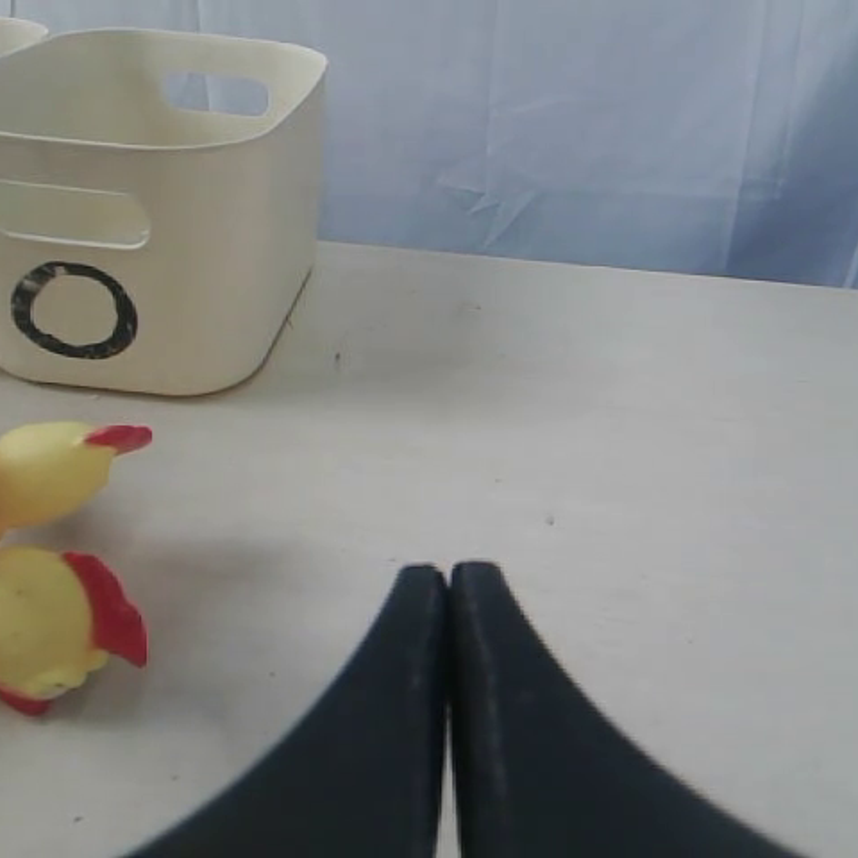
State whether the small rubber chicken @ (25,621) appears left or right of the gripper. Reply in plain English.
Horizontally, the small rubber chicken @ (25,621) is offset from the gripper to the left.
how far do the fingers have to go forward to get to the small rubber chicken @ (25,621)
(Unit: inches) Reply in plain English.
Looking down the gripper's axis, the fingertips are behind the small rubber chicken @ (25,621) by 5.9 in.
